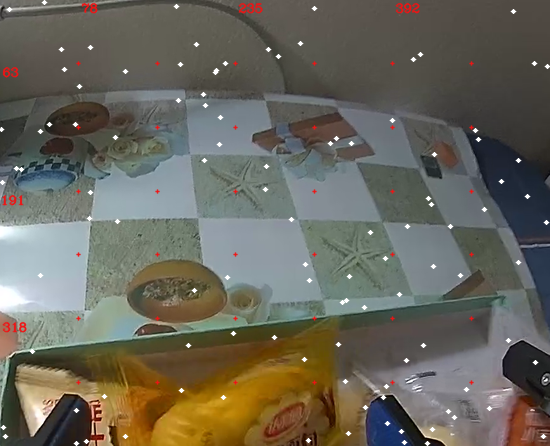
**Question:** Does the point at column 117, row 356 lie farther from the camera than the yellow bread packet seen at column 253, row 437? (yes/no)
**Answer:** yes

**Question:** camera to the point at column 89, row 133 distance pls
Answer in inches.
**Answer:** 10.8 inches

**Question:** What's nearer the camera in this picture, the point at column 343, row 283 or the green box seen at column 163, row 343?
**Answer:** the green box seen at column 163, row 343

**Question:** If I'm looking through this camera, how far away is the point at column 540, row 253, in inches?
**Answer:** 13.2 inches

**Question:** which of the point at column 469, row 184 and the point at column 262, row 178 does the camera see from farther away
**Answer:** the point at column 469, row 184

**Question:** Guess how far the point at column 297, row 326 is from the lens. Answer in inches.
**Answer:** 7.0 inches

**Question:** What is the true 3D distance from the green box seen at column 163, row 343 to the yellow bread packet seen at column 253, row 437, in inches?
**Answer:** 2.5 inches

